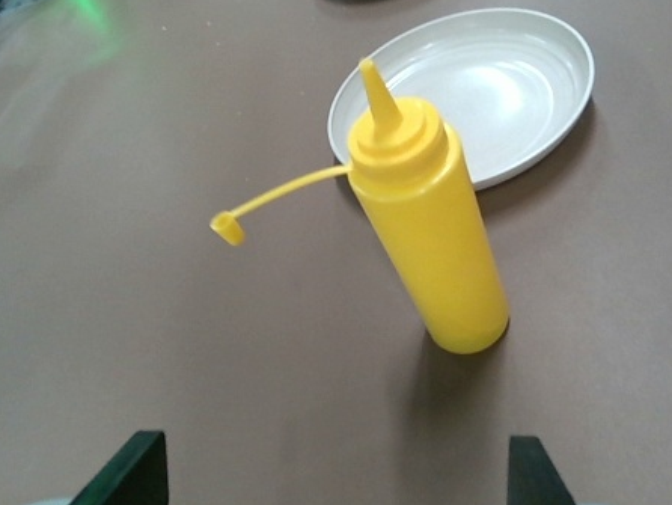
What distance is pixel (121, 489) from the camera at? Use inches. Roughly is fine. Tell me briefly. I'd say 5in.
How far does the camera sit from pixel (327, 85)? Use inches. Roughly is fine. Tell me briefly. The depth is 21in.
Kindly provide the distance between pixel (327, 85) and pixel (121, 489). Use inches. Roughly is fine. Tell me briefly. That's roughly 18in.
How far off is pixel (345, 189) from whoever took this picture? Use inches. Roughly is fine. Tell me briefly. I'd say 17in.
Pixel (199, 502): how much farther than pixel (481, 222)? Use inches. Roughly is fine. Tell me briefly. 3in.
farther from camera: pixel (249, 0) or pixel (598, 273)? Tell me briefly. Pixel (249, 0) is the more distant one.
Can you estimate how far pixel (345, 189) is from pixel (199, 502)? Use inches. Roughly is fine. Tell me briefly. Straight line: 9in.
